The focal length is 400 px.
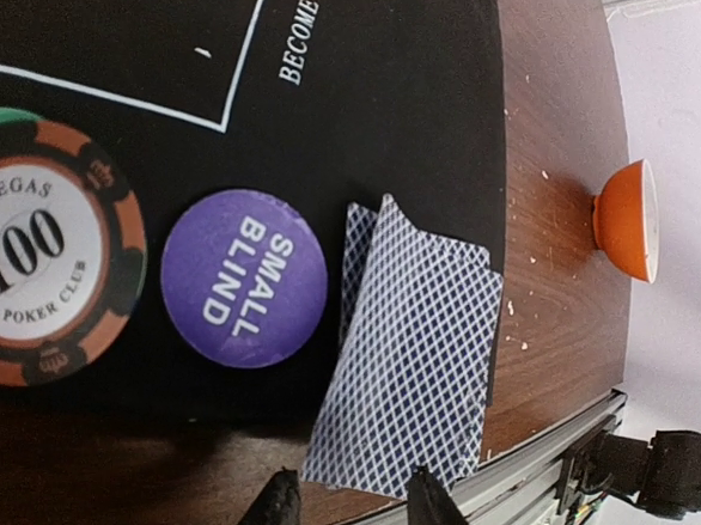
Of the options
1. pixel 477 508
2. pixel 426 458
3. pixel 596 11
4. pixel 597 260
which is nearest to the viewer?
pixel 426 458

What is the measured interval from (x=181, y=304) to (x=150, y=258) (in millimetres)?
13

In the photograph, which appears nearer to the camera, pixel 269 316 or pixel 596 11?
pixel 269 316

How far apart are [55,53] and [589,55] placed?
0.511m

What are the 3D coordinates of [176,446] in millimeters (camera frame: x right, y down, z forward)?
(-47, 49, 93)

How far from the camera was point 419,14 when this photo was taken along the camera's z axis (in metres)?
0.155

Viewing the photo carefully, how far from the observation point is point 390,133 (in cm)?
14.1

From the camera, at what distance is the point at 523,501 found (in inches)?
9.58

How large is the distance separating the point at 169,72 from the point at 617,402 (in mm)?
601

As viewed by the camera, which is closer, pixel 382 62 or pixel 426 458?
pixel 426 458

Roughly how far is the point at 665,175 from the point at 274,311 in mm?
668

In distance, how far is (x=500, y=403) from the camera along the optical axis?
8.17 inches

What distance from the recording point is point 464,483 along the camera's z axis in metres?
0.188

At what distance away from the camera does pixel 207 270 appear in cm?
9.4

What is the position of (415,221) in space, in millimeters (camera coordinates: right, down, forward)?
(24, -15, 146)

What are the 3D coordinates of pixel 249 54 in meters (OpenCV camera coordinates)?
(-0.029, -0.061, 0.105)

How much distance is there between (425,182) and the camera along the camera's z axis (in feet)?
0.495

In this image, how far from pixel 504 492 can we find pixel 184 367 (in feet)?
0.776

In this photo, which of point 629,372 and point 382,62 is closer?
point 382,62

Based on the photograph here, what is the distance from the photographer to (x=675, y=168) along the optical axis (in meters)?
0.483

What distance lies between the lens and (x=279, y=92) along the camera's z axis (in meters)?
0.112

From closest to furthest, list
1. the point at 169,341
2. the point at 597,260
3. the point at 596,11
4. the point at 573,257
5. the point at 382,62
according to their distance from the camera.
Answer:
the point at 169,341 → the point at 382,62 → the point at 573,257 → the point at 597,260 → the point at 596,11
